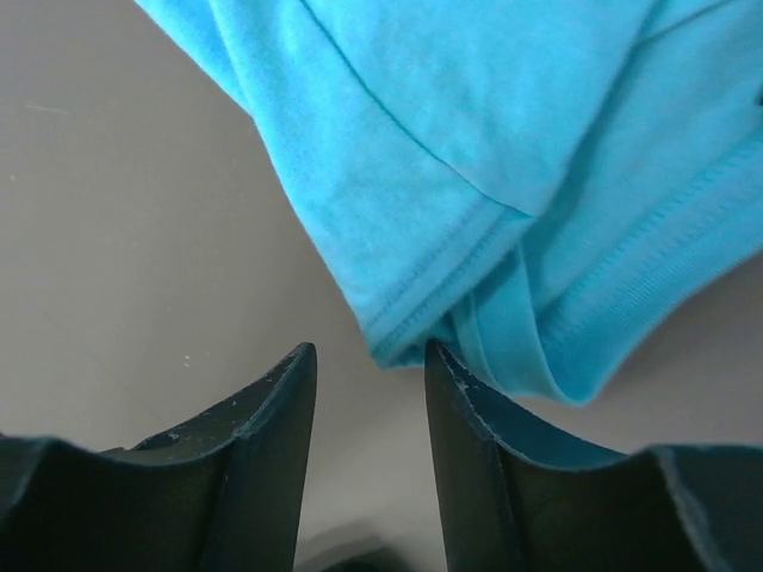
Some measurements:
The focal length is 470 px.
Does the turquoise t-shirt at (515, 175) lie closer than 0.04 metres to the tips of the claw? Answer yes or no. no
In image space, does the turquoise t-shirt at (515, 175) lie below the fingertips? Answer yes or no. no
